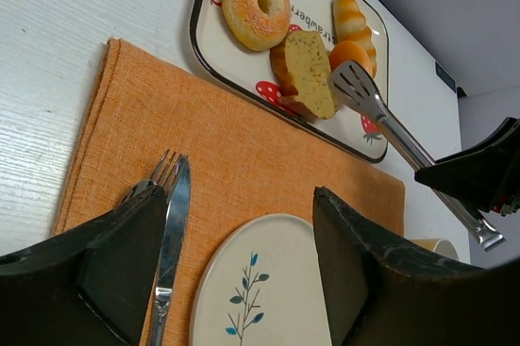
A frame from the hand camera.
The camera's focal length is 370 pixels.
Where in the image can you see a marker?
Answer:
I can't find the marker in this picture.
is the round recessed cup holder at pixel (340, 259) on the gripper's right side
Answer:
I can't tell, because I don't see any round recessed cup holder.
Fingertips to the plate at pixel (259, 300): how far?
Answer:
approximately 9.2 in
